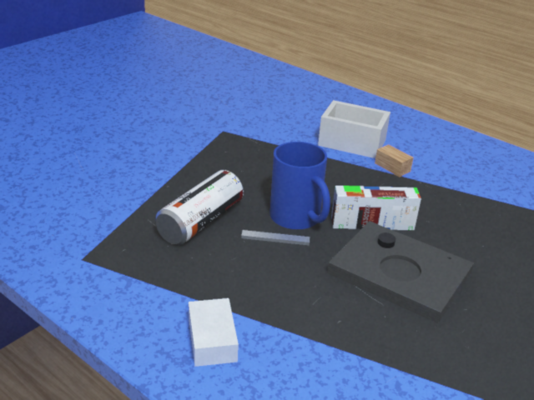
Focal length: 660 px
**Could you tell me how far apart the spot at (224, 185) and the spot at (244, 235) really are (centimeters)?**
7.6

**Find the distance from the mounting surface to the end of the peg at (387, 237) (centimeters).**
0.9

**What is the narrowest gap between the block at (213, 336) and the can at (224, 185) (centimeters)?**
12.6

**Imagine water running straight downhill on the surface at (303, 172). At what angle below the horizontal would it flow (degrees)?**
90

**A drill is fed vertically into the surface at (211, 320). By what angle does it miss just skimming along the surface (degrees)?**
90

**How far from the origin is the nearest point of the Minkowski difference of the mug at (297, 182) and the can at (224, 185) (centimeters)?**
3.9

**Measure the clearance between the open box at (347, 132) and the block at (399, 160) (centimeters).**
0.9

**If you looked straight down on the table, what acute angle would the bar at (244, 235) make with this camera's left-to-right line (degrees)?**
6

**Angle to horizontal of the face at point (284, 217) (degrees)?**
90

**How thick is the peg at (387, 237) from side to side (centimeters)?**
2.3

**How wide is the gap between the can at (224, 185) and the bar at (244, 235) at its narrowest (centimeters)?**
3.8

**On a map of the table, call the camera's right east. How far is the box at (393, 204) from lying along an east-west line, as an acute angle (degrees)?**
2

